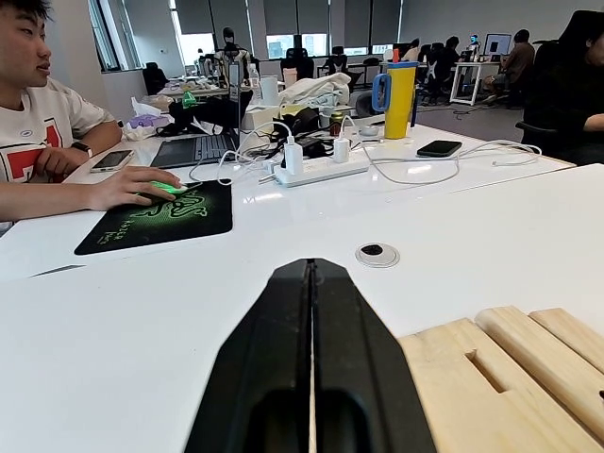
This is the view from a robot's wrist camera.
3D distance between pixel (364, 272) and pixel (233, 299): 16 cm
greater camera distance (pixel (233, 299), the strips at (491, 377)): Pixel (233, 299)
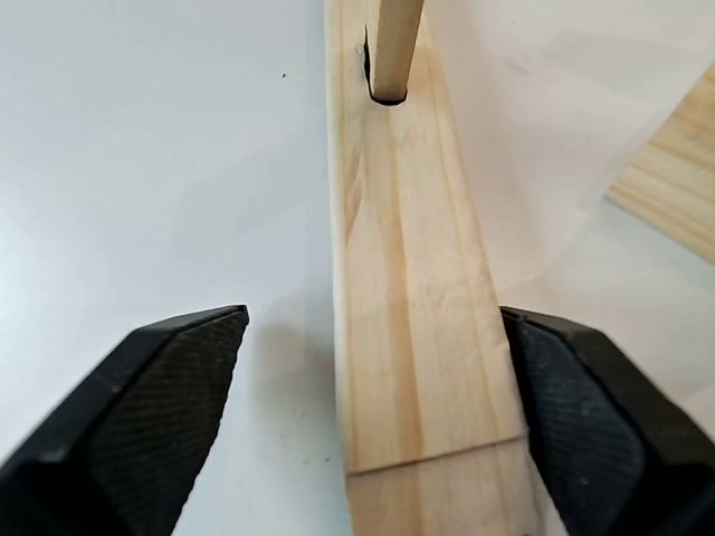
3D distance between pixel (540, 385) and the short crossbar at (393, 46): 9 cm
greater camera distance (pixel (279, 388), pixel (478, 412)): Pixel (279, 388)
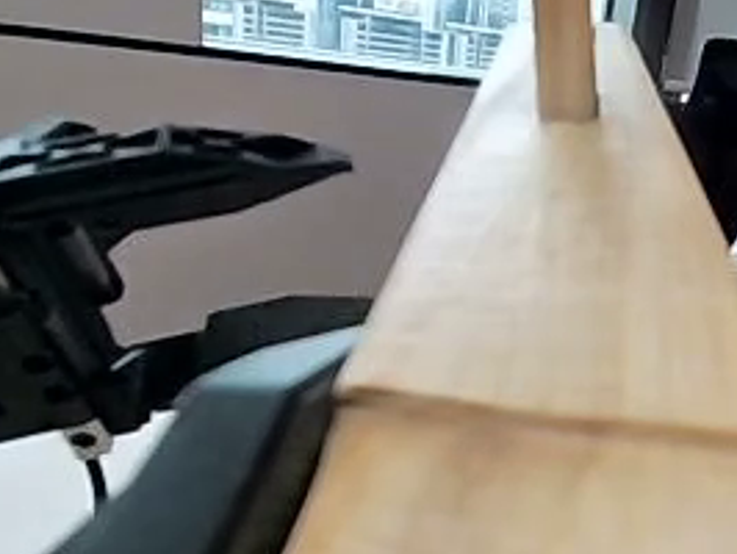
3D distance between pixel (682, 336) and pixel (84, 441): 19 cm
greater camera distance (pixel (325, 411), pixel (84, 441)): Pixel (84, 441)
